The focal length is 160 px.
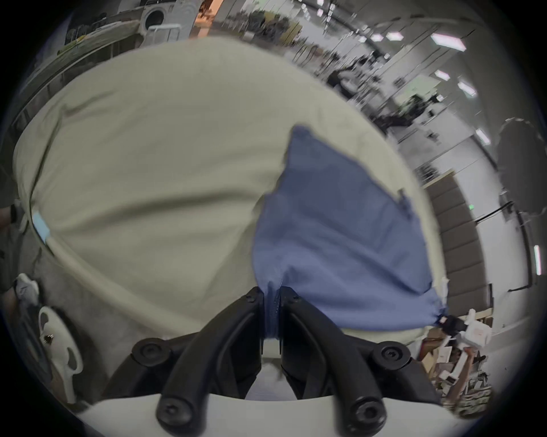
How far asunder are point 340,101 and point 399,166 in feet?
1.491

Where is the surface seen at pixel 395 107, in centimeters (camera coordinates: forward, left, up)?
(216.9, -252.8, 232.6)

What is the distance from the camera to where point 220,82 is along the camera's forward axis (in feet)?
0.751

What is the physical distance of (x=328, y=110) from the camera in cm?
40.7

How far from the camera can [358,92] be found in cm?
278.8

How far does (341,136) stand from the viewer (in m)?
0.352

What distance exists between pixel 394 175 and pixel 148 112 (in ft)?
2.349

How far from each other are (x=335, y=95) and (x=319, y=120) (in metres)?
0.514

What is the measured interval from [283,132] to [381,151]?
0.545 meters

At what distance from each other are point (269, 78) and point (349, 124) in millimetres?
303

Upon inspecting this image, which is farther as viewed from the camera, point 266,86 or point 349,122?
point 349,122

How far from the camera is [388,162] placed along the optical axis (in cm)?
52.5

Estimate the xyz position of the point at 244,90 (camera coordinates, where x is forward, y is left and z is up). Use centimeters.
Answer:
(24.8, 5.6, 25.4)

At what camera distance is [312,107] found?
0.354m

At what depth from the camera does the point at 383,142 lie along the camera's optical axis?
0.688 m

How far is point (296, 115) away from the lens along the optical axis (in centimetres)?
28.5

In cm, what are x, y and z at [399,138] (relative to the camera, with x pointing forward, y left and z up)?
(256.7, -278.6, 179.5)

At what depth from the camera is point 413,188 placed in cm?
64.3

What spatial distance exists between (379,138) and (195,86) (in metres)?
0.843
